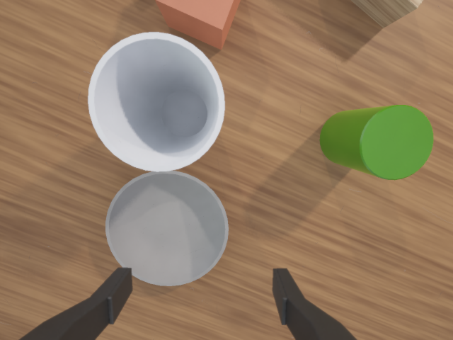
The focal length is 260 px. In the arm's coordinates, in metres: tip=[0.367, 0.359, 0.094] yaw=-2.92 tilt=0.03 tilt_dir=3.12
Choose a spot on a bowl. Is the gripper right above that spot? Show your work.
Bowl: pixel (167, 228)
Where the gripper would land: (210, 198)
Gap right in the image ~ -0.044 m
Gap up in the image ~ -0.034 m
Image right, in the arm's axes = (cos(yaw), sin(yaw)) = (cos(-2.92), sin(-2.92)) = (-0.976, -0.220)
Image up, in the arm's axes = (-sin(yaw), cos(yaw)) = (0.220, -0.976)
Move = gap right * image right + gap up * image up = -0.044 * (-0.976, -0.220) + (-0.034) * (0.220, -0.976) = (0.035, 0.043) m
New position = tip + move = (0.367, 0.359) + (0.035, 0.043) = (0.402, 0.402) m
Length of the move = sqrt(0.035**2 + 0.043**2) = 0.055 m
Lined up (within 0.02 m)? 0.055 >= 0.02, so no
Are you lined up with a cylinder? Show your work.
Cylinder: pixel (379, 140)
Where the gripper would land: (210, 198)
Gap right in the image ~ 0.117 m
Gap up in the image ~ 0.057 m
Image right, in the arm's axes = (cos(yaw), sin(yaw)) = (cos(-2.92), sin(-2.92)) = (-0.976, -0.220)
Image up, in the arm's axes = (-sin(yaw), cos(yaw)) = (0.220, -0.976)
Move = gap right * image right + gap up * image up = 0.117 * (-0.976, -0.220) + 0.057 * (0.220, -0.976) = (-0.102, -0.081) m
New position = tip + move = (0.367, 0.359) + (-0.102, -0.081) = (0.265, 0.278) m
Length of the move = sqrt((-0.102)**2 + (-0.081)**2) = 0.130 m
Lined up (within 0.02 m)? 0.130 >= 0.02, so no
